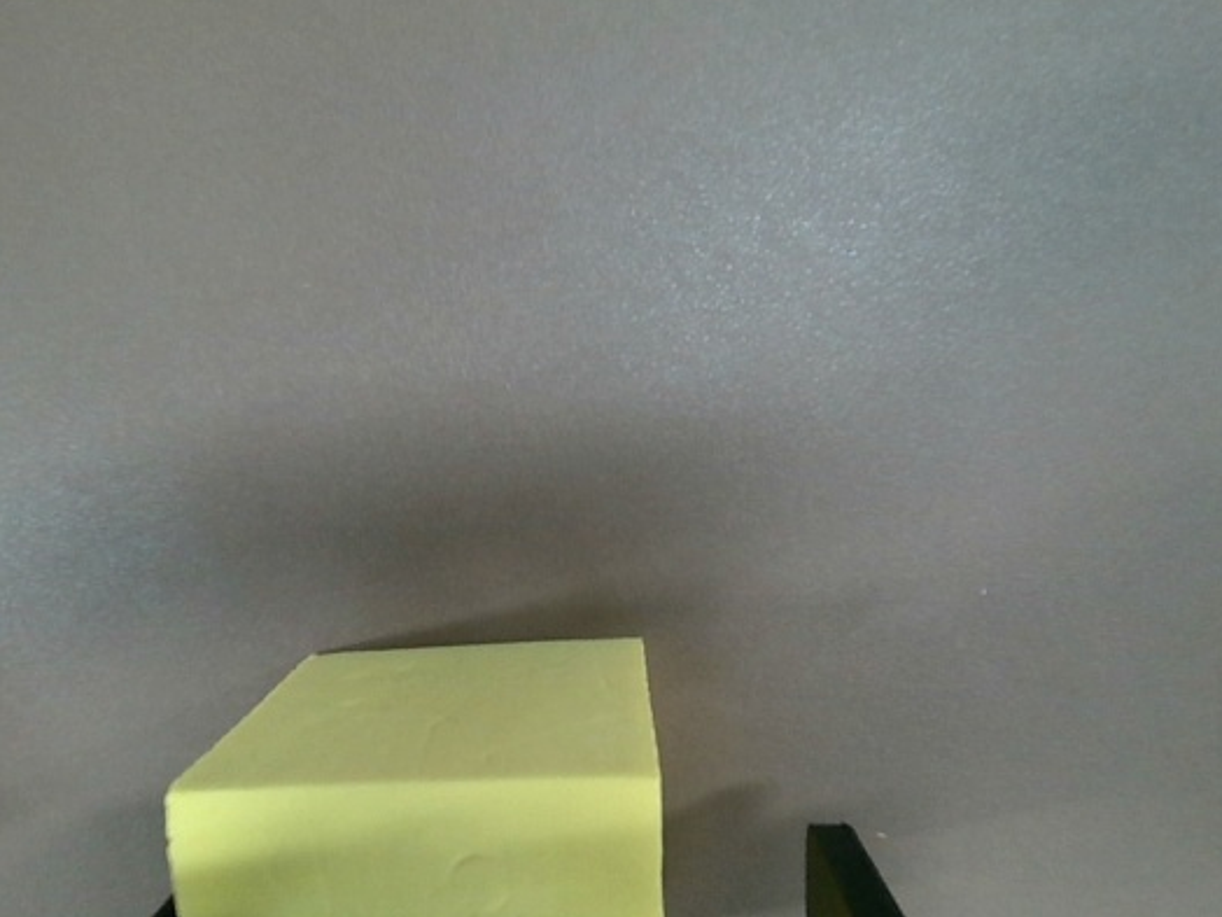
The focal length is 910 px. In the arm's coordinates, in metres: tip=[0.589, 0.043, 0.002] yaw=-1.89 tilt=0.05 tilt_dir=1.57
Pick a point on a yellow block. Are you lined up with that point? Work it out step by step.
Yellow block: at (434, 887)
Going straight down, the gripper lands at: (540, 843)
Error right in the image ≈ -0.007 m
Error up in the image ≈ 0.023 m, ignoring height (the point only appears below the landing spot because of the viewpoint)
Image right, in the arm's axes = (cos(yaw), sin(yaw)) = (cos(-1.89), sin(-1.89)) = (-0.314, -0.949)
Image up, in the arm's axes = (-sin(yaw), cos(yaw)) = (0.949, -0.314)
Move = error right * image right + error up * image up = -0.007 * (-0.314, -0.949) + 0.023 * (0.949, -0.314) = (0.024, -0.001) m
Goal = tip + move = (0.589, 0.043) + (0.024, -0.001) = (0.613, 0.042) m
Length of the move = sqrt(0.024^2 + (-0.001)^2) = 0.024 m
Lined up (within 0.02 m)? 0.024 >= 0.02, so no
